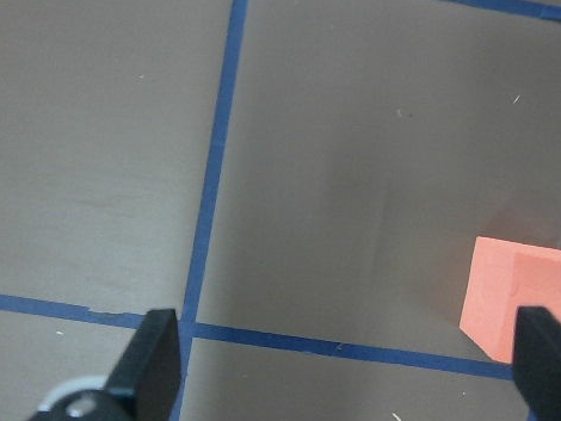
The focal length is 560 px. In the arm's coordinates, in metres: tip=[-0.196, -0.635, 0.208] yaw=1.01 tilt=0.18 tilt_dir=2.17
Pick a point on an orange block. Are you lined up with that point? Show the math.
Orange block: at (513, 276)
Where the gripper would land: (308, 233)
Offset right in the image ~ 0.111 m
Offset up in the image ~ -0.019 m
Image right, in the arm's axes = (cos(yaw), sin(yaw)) = (cos(1.01), sin(1.01)) = (0.532, 0.847)
Image up, in the arm's axes = (-sin(yaw), cos(yaw)) = (-0.847, 0.532)
Move = offset right * image right + offset up * image up = 0.111 * (0.532, 0.847) + (-0.019) * (-0.847, 0.532) = (0.075, 0.084) m
New position = tip + move = (-0.196, -0.635) + (0.075, 0.084) = (-0.121, -0.551) m
Distance to move = sqrt(0.075**2 + 0.084**2) = 0.113 m
Lined up (within 0.02 m)? 0.113 >= 0.02, so no
